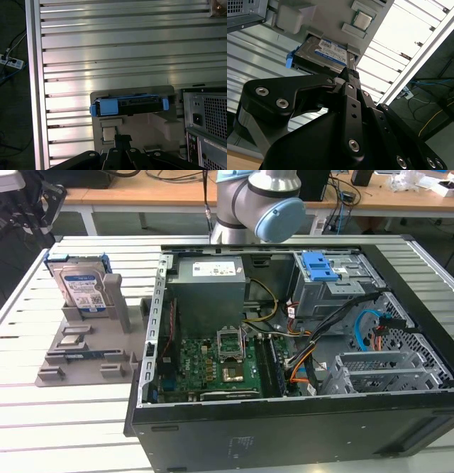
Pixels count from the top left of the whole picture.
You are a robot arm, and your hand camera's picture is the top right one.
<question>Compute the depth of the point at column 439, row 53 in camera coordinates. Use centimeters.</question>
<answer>roughly 116.4 cm</answer>
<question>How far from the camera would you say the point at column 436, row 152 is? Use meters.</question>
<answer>roughly 1.561 m</answer>
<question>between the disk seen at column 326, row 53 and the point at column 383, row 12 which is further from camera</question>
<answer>the point at column 383, row 12</answer>
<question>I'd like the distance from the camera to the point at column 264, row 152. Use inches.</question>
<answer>roughly 2.6 in</answer>
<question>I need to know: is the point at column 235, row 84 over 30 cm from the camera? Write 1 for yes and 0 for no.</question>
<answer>1</answer>
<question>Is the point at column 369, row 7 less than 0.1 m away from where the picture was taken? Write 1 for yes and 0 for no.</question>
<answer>0</answer>
